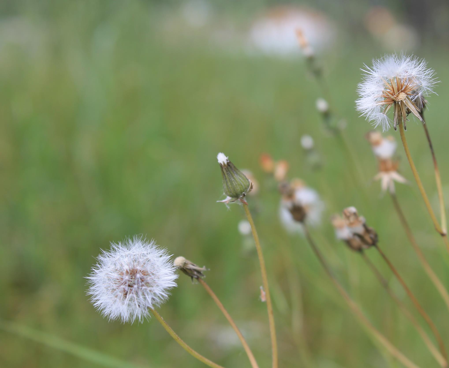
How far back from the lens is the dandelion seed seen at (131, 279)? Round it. around 24 centimetres
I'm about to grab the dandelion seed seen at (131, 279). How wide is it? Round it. around 3 centimetres
